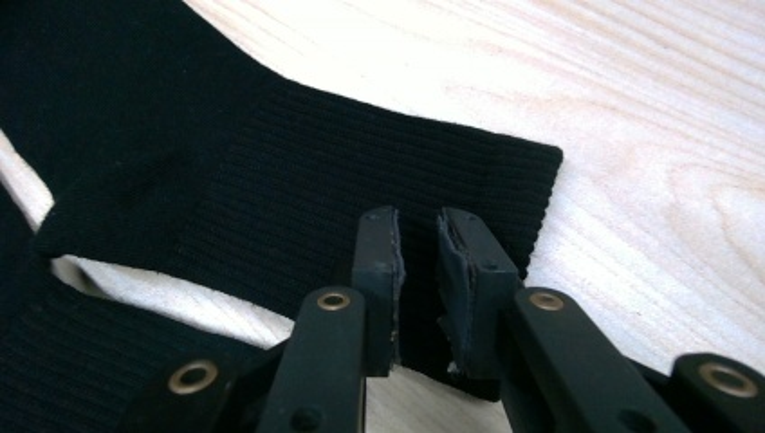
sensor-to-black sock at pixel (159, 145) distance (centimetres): 13.5
